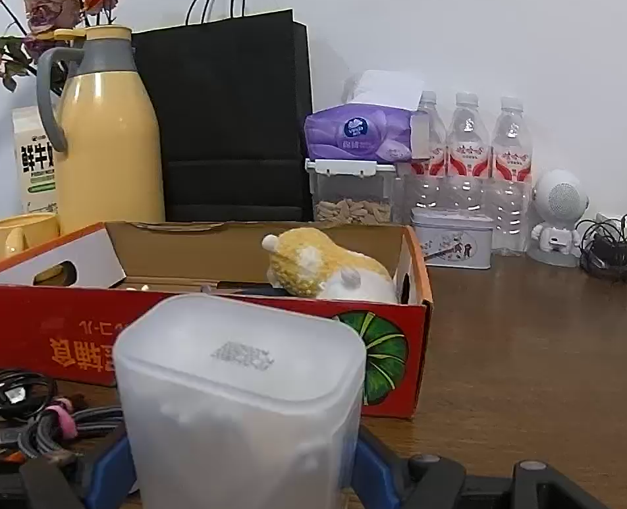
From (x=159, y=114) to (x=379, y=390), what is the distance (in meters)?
0.538

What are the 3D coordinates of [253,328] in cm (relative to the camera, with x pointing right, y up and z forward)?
(-1.4, -1.7, 11.2)

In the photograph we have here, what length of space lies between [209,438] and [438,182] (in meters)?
0.614

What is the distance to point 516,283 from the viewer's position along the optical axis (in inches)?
21.50

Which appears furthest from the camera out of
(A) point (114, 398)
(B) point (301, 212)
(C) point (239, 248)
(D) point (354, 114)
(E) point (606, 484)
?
(B) point (301, 212)

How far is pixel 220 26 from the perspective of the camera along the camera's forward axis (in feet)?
1.980

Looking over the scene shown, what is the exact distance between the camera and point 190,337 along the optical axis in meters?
0.110

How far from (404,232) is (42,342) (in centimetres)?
32.3

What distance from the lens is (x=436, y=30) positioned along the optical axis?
2.148ft

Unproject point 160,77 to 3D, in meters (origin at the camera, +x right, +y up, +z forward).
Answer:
(-0.207, 0.257, 0.640)

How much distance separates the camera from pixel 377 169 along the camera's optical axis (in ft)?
1.874

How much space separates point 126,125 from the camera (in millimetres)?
531

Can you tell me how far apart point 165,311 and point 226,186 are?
0.547m

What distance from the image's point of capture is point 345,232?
471 millimetres

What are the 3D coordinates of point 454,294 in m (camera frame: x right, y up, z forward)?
(0.148, -0.038, 0.498)

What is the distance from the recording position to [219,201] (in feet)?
2.148

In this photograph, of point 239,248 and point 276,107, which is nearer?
point 239,248

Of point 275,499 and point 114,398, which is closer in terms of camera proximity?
point 275,499

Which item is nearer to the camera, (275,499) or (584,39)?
(275,499)

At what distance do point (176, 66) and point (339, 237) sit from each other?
363mm

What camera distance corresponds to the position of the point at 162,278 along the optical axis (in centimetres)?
50.9

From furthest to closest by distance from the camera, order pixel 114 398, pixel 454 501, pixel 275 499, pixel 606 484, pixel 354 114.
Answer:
pixel 354 114 → pixel 114 398 → pixel 606 484 → pixel 275 499 → pixel 454 501

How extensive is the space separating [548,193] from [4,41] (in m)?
0.829
